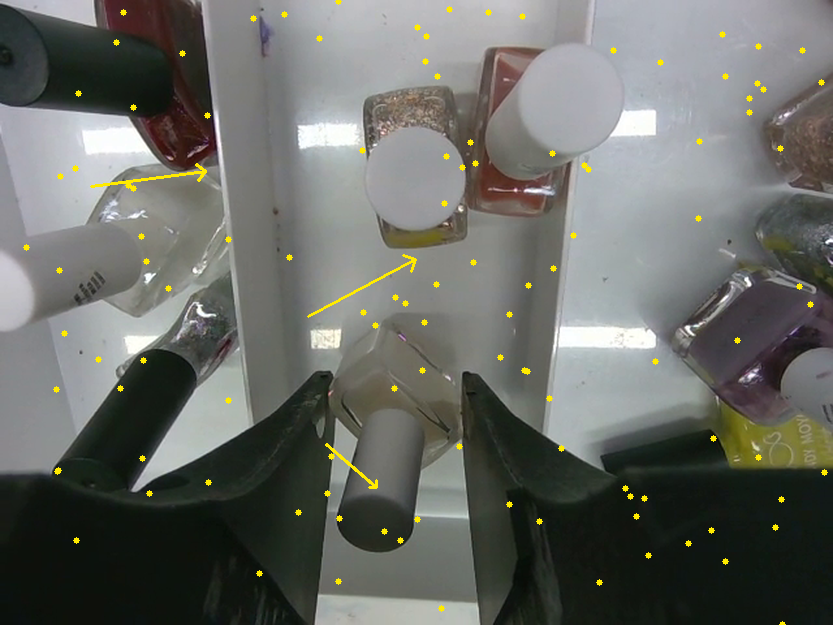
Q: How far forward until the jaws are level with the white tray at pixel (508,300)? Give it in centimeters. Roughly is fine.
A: ~2 centimetres
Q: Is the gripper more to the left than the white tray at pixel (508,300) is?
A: yes
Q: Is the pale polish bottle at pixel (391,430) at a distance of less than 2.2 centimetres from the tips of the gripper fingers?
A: no
